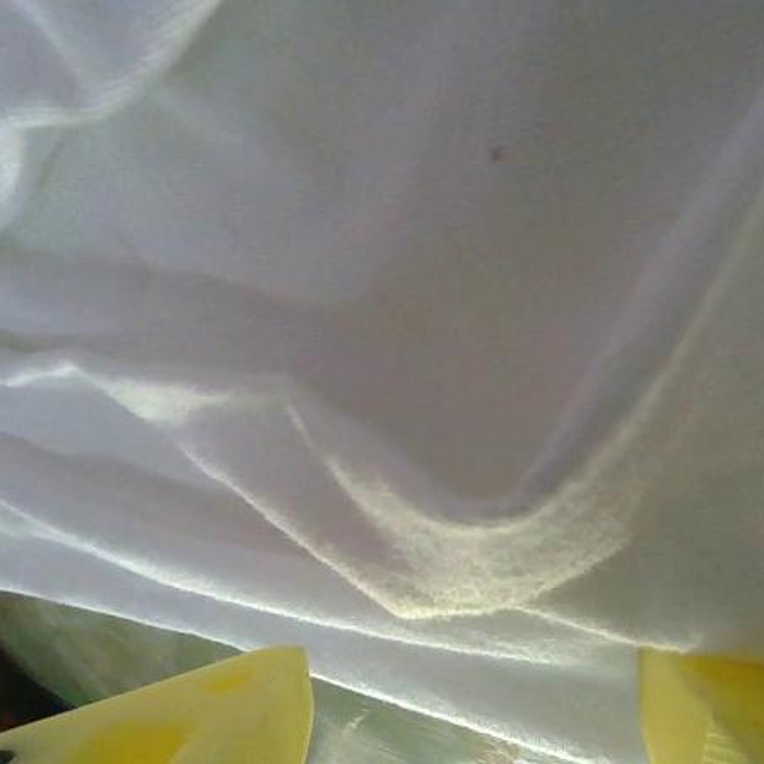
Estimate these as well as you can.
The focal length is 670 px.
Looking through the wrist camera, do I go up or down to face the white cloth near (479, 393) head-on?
Up.
